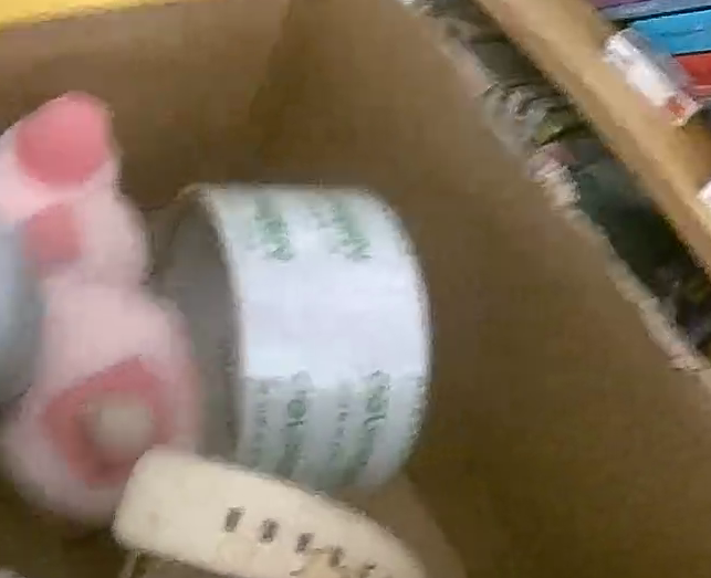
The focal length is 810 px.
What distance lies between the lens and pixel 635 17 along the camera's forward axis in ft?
1.35

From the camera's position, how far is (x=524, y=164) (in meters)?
0.18

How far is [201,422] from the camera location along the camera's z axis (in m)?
0.18

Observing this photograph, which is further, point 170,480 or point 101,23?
point 101,23

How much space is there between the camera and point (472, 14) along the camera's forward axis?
0.45 meters

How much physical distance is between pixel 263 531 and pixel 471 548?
109mm

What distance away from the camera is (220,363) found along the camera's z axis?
179mm

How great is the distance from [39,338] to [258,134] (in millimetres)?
128

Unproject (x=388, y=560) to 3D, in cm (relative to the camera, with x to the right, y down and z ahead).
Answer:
(0.7, 5.1, 15.2)

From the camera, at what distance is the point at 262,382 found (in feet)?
0.56

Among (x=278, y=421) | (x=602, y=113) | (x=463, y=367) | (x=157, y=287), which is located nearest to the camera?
(x=278, y=421)

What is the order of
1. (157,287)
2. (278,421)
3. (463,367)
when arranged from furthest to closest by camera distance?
(463,367), (157,287), (278,421)

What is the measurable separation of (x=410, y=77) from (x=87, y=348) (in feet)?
0.34

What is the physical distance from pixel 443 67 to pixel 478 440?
0.10 m

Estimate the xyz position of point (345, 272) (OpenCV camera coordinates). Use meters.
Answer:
(-0.002, -0.004, 0.183)

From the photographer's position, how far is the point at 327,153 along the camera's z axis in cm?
23.7

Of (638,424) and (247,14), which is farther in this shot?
(247,14)

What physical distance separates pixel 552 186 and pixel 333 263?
0.173 ft

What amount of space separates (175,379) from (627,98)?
286 millimetres

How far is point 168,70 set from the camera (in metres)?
0.23

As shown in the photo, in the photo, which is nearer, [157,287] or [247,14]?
[157,287]

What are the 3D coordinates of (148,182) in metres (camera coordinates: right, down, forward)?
(-0.067, -0.036, 0.266)

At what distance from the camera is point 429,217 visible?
21.1 cm
